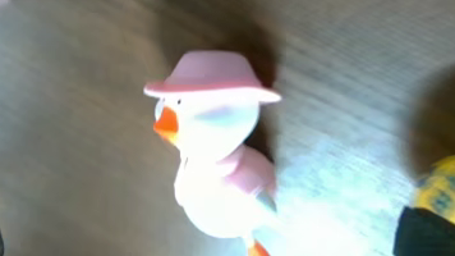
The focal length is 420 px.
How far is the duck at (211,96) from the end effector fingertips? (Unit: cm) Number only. 9.8
